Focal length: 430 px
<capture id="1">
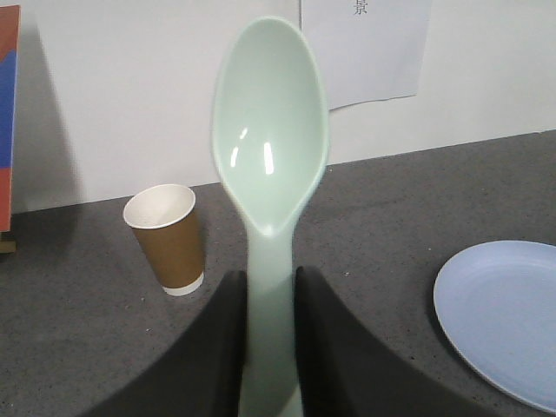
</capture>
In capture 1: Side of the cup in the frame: left.
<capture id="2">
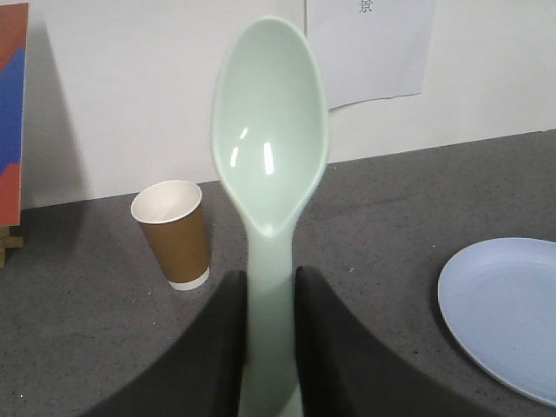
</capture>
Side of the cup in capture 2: left.
